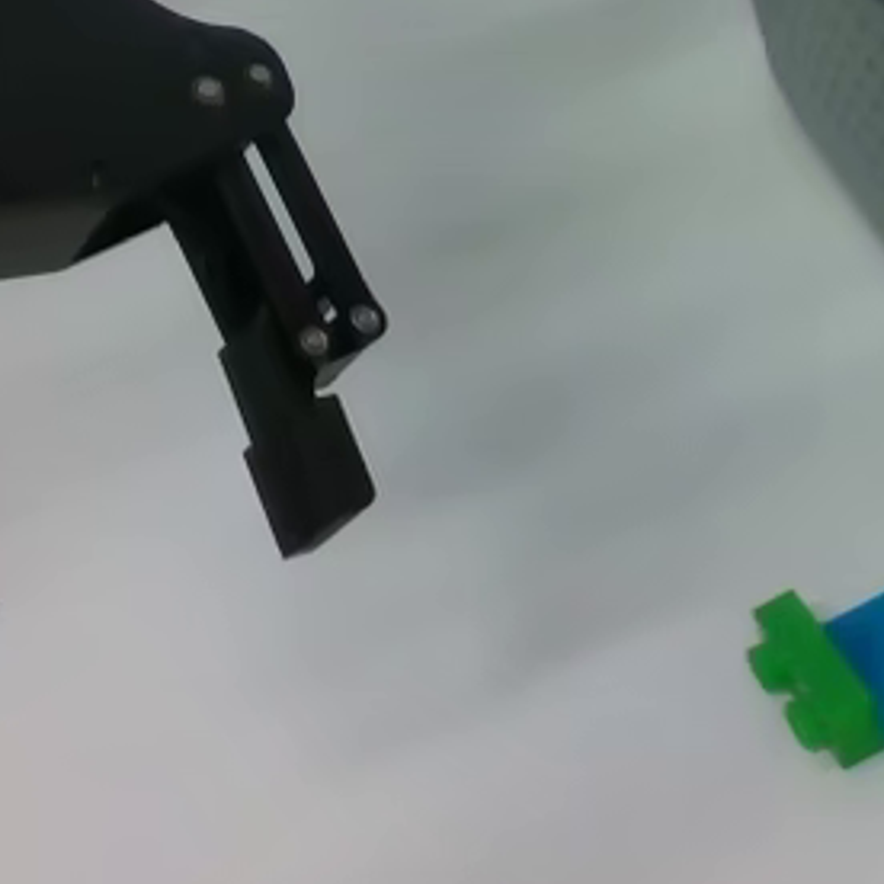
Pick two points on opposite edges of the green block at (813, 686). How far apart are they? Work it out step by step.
Real span ≈ 3.5 cm
Edge pixels: (759, 605), (862, 760)
Apparent span = sqrt((862 - 759)^2 + (760 - 605)^2) = 186 px
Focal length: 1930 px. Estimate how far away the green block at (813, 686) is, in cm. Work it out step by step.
Distance from the camera = focal length * real span / apparent span = 1930 * 3.5 / 186 = 36.3 cm
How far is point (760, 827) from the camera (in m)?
0.347
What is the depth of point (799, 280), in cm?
46.7
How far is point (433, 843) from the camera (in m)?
0.362
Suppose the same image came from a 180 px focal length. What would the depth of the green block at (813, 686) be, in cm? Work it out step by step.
Distance from the camera = focal length * real span / apparent span = 180 * 3.5 / 186 = 3.4 cm
